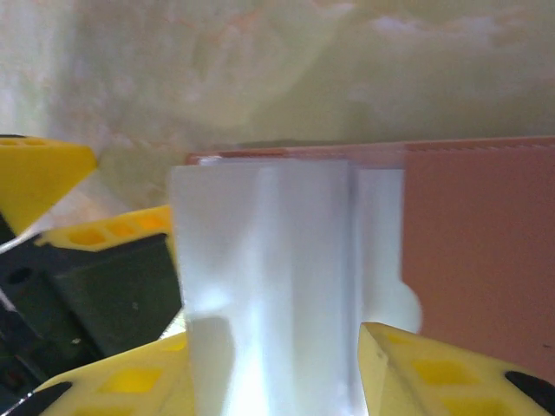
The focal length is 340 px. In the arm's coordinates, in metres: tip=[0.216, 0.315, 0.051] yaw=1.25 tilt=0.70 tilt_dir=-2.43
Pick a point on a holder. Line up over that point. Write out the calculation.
Holder: at (477, 243)
Where the gripper would land: (330, 309)
Error right in the picture ≈ 0.042 m
Error up in the picture ≈ 0.026 m
Picture right, in the arm's axes = (cos(yaw), sin(yaw)) = (cos(1.25), sin(1.25)) = (0.315, 0.949)
Picture up, in the arm's axes = (-sin(yaw), cos(yaw)) = (-0.949, 0.315)
Move = error right * picture right + error up * picture up = 0.042 * (0.315, 0.949) + 0.026 * (-0.949, 0.315) = (-0.011, 0.048) m
New position = tip + move = (0.216, 0.315) + (-0.011, 0.048) = (0.205, 0.363) m
Length of the move = sqrt((-0.011)^2 + 0.048^2) = 0.049 m
Lined up to begin with (within 0.02 m)? 0.049 >= 0.02, so no
